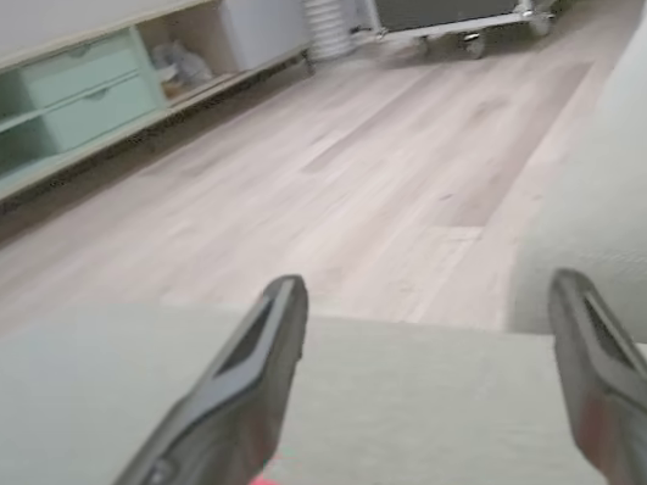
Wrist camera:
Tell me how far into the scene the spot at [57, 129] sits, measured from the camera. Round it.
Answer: Roughly 210 cm.
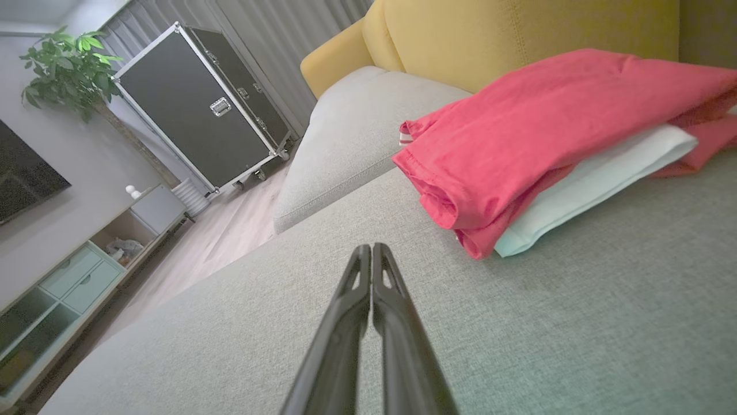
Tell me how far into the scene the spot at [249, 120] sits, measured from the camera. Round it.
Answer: Roughly 239 cm.
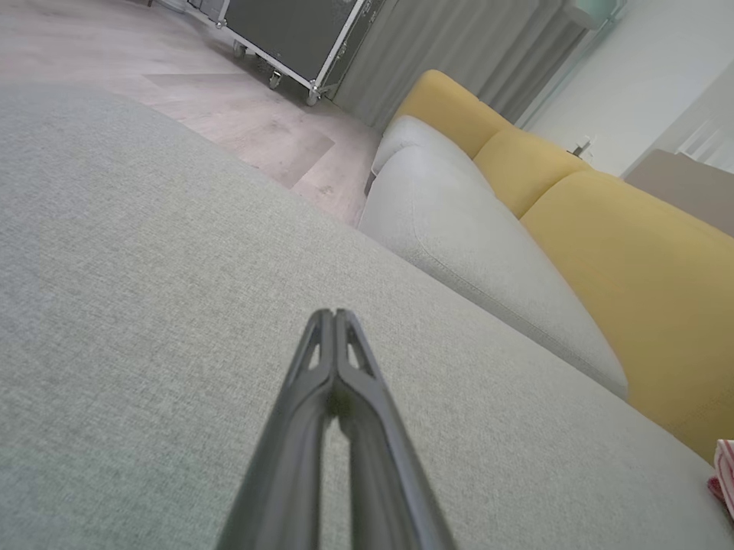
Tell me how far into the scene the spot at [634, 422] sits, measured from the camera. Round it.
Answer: Roughly 46 cm.
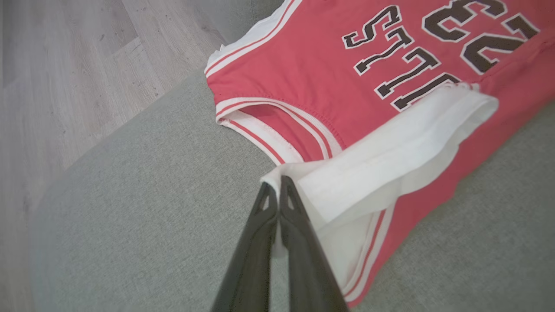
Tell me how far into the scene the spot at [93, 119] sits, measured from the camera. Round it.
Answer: Roughly 76 cm.
